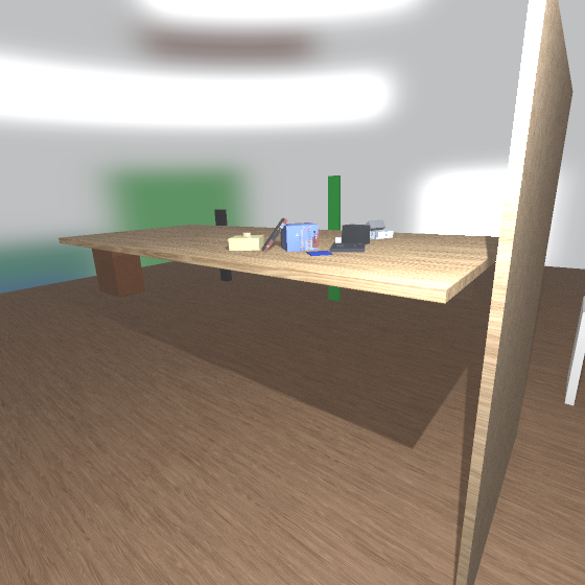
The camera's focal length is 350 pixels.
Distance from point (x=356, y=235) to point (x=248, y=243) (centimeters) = 37.7
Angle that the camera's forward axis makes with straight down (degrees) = 74
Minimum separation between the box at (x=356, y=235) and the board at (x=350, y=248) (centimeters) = 1.2
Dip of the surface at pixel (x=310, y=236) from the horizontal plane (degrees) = 90
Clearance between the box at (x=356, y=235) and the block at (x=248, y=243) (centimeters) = 28.5
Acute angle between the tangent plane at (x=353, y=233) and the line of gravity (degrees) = 0
